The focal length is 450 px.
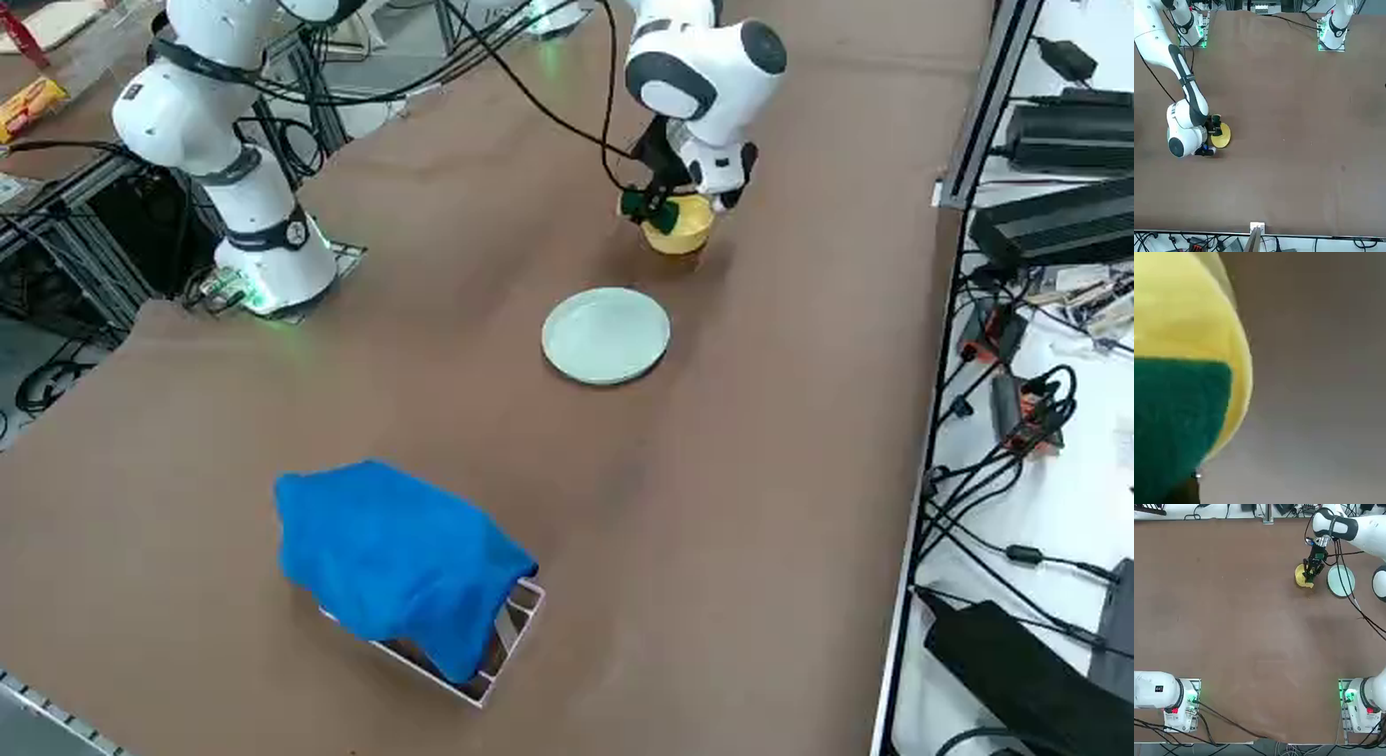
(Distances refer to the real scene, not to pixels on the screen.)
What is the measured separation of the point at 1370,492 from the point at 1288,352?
0.312ft

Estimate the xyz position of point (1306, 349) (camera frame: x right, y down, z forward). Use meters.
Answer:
(0.017, -0.011, 0.184)

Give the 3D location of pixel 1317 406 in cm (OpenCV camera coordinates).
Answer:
(2.4, 1.2, 20.3)

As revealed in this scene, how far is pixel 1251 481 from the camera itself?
24.0 cm

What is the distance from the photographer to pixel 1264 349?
18.4cm

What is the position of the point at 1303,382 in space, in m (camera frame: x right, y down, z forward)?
(0.017, 0.002, 0.195)

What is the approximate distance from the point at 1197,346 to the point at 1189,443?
6.1cm

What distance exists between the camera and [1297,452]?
223 millimetres

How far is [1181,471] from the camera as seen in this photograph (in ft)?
0.406

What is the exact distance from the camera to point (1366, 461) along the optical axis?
0.224 metres

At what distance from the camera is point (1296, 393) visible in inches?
7.83

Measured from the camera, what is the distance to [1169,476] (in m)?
0.122

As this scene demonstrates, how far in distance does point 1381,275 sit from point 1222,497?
0.148 meters

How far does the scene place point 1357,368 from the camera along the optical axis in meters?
0.189

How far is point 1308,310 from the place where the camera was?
172 mm
